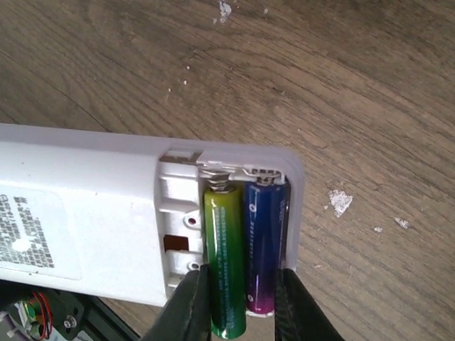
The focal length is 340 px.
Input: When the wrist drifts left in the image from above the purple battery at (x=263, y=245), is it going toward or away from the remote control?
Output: toward
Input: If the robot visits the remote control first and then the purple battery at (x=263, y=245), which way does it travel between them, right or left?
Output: right
